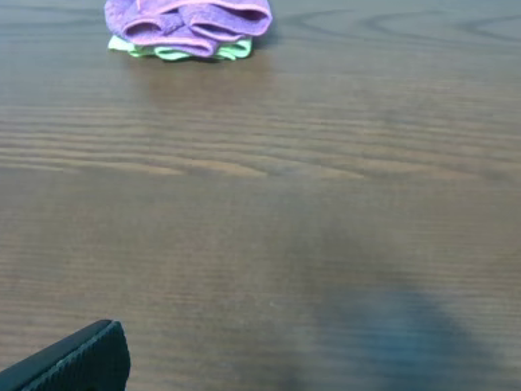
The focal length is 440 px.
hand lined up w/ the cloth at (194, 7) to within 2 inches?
No
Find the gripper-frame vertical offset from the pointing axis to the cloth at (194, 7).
Up 0.048 metres
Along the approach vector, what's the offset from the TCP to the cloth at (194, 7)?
0.355 metres
